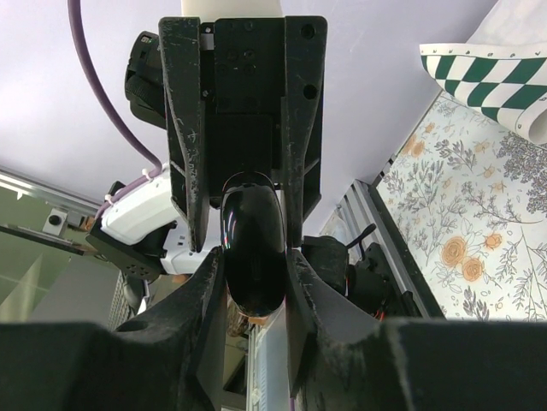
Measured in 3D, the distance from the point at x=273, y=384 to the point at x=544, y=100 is 71.2 cm.
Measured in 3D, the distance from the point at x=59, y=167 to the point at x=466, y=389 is 89.7 cm.
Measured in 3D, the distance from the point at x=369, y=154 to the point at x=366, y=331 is 75.2 cm.
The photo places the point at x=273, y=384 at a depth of 81.2 cm.
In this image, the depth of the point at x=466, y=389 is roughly 3.0 cm.
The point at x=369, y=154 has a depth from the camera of 78.6 cm.
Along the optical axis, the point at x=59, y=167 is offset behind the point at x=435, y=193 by 23.8 cm.
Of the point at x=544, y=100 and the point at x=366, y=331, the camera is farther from the point at x=544, y=100.
